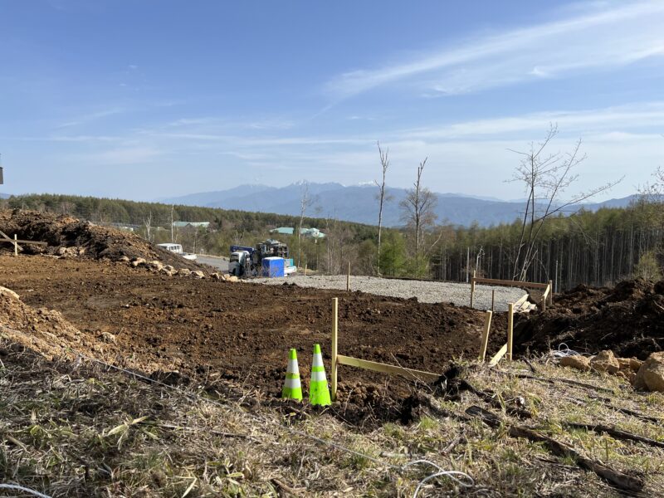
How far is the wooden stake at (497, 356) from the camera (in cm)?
506.2
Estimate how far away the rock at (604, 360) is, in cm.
526.2
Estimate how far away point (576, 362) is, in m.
5.29
